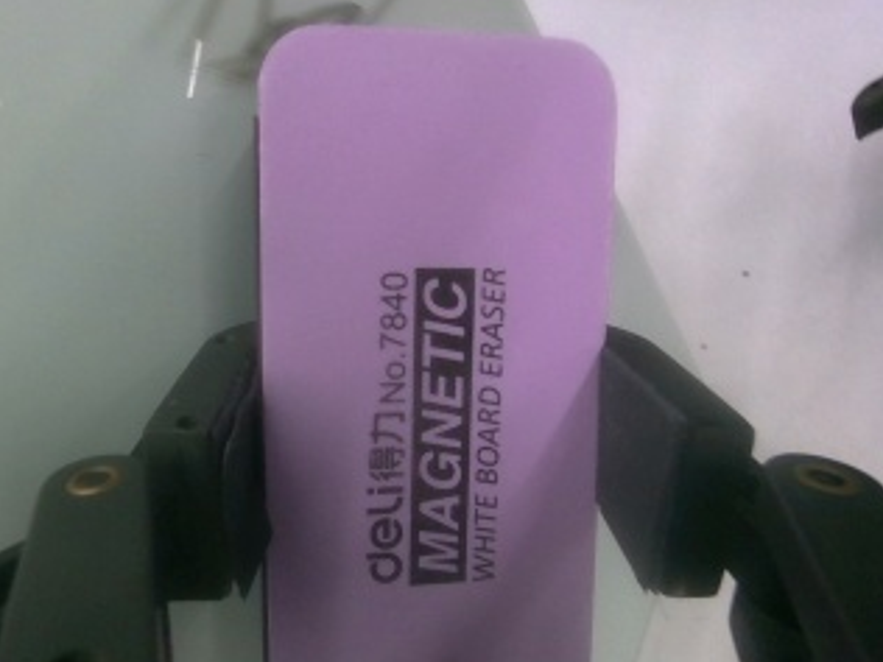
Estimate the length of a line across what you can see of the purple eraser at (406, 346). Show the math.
Real span ≈ 4.7 cm
Endpoints: (264, 346), (599, 346)
Span in the image = 599 - 264 = 335 px
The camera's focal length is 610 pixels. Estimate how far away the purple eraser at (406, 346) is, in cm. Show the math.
Depth = focal length × real span / span in the image = 610 × 4.7 / 335 = 8.6 cm
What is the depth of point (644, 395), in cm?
7.6
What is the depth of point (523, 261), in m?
0.08
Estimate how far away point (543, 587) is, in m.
0.09
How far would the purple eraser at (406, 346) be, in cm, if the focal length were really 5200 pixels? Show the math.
Depth = focal length × real span / span in the image = 5200 × 4.7 / 335 = 73.0 cm
